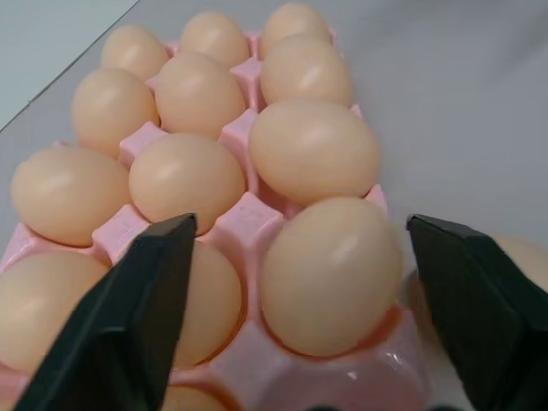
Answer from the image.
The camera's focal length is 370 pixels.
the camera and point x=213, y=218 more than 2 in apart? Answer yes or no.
yes
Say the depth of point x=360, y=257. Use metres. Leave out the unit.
0.094
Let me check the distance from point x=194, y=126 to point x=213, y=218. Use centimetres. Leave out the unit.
4.7
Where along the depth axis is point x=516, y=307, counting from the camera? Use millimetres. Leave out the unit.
62
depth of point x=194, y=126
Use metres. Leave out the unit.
0.149
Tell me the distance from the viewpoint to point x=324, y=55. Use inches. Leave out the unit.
5.8
